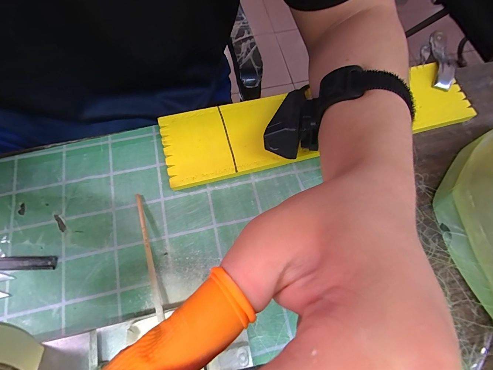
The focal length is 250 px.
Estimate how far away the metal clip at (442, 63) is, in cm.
32.6
